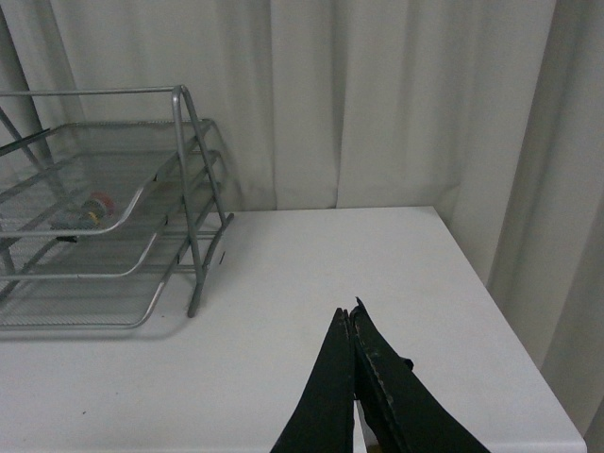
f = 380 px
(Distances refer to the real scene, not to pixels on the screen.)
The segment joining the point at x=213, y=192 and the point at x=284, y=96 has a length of 190 mm.
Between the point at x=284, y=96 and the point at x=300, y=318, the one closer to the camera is the point at x=300, y=318.
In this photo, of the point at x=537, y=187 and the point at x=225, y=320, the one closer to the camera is the point at x=225, y=320.
